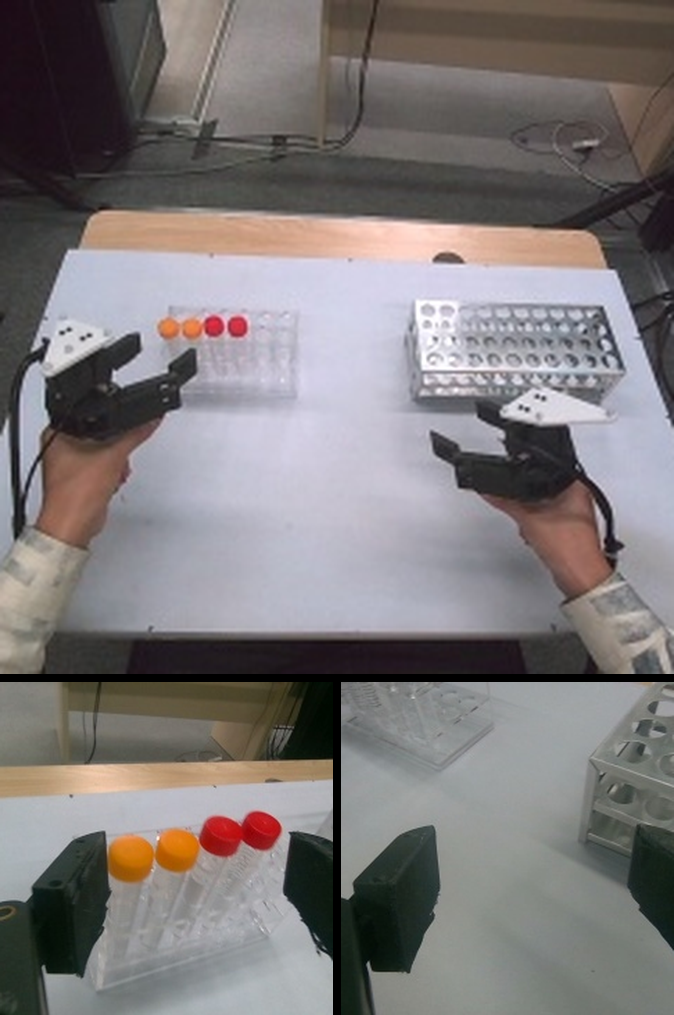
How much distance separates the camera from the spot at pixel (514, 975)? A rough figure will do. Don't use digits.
seventeen centimetres
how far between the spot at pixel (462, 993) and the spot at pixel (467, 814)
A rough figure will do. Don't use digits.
thirteen centimetres
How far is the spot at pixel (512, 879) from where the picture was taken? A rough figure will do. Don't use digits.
twenty centimetres
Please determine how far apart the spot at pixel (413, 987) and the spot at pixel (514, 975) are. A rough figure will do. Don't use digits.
six centimetres
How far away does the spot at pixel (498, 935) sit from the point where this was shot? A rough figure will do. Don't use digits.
eighteen centimetres
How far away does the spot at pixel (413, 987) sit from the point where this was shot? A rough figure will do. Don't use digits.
seventeen centimetres
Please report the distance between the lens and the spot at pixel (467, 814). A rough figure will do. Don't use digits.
twenty-four centimetres
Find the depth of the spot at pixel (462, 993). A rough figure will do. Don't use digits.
sixteen centimetres
